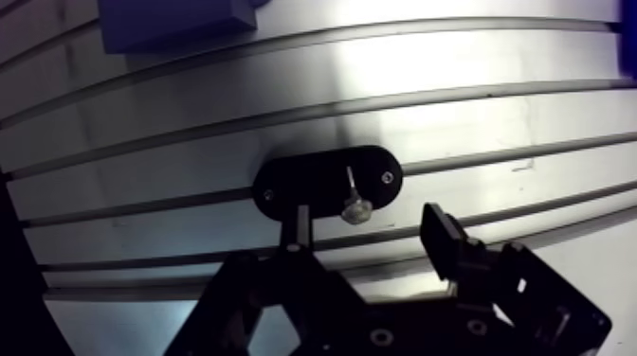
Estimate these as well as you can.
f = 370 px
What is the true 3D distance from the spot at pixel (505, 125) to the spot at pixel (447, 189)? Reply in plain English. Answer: The straight-line distance between the spot at pixel (505, 125) and the spot at pixel (447, 189) is 6.7 cm.
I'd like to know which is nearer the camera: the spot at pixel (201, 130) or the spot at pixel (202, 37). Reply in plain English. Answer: When the spot at pixel (201, 130) and the spot at pixel (202, 37) are compared by distance to the camera, the closer is the spot at pixel (202, 37).
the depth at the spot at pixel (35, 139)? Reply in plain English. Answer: The camera is separated from the spot at pixel (35, 139) by 25.2 cm.
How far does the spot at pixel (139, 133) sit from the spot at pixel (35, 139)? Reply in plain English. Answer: The direct distance between the spot at pixel (35, 139) and the spot at pixel (139, 133) works out to 11.3 cm.
